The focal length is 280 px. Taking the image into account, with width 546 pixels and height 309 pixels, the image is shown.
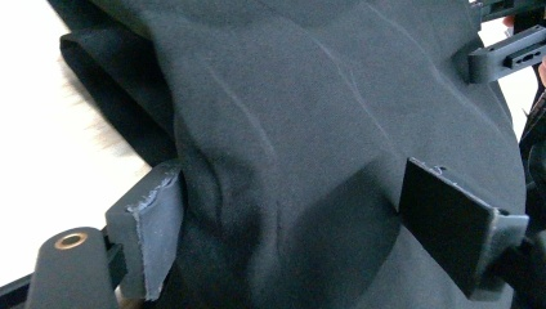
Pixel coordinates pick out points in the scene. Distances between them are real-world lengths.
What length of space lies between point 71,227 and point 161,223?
0.040 m

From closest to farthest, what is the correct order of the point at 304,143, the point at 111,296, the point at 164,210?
the point at 111,296 < the point at 164,210 < the point at 304,143

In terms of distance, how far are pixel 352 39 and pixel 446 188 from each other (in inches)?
3.29

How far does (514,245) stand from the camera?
65mm

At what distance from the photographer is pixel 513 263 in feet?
0.211

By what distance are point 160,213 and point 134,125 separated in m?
0.046

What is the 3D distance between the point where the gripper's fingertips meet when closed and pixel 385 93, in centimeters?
5.8

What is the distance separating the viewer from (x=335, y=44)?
0.391 ft

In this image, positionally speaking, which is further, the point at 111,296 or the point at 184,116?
the point at 184,116

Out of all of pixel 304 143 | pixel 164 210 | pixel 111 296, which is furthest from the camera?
pixel 304 143

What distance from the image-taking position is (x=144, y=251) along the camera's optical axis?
0.061 metres

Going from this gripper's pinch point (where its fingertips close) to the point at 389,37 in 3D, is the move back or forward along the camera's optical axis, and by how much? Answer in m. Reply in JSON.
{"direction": "forward", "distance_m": 0.040}

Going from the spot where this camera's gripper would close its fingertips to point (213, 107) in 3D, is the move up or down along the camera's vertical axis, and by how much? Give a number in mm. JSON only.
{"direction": "up", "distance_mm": 20}

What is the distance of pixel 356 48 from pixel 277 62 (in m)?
0.056

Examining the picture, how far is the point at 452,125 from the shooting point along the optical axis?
0.157 meters

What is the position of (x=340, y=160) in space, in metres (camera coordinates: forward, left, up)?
(0.092, -0.022, -0.002)

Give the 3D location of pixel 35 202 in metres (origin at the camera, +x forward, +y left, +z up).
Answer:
(0.082, 0.070, -0.014)

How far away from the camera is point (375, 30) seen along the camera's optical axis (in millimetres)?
147

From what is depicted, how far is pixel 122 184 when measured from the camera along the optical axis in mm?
94

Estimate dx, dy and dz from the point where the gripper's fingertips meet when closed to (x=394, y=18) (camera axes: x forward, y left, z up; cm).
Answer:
(5.2, -6.3, 8.9)

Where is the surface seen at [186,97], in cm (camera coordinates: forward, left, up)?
(7.3, 2.3, 1.5)

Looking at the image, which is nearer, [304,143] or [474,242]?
[474,242]

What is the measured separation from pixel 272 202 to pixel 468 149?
0.136 meters

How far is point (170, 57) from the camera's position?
0.238ft

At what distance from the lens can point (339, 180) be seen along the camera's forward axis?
91 millimetres

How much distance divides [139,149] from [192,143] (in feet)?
0.119
